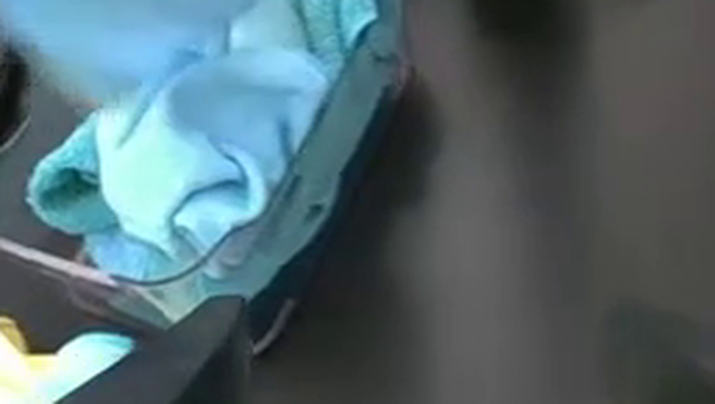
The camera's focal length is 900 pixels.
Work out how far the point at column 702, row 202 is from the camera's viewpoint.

466 mm.

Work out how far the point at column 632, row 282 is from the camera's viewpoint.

451 mm.

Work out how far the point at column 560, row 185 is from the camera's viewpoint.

492 mm.

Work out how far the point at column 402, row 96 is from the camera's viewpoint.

556 mm.

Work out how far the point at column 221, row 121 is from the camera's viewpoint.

422 mm.

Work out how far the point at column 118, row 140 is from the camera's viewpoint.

424 mm.

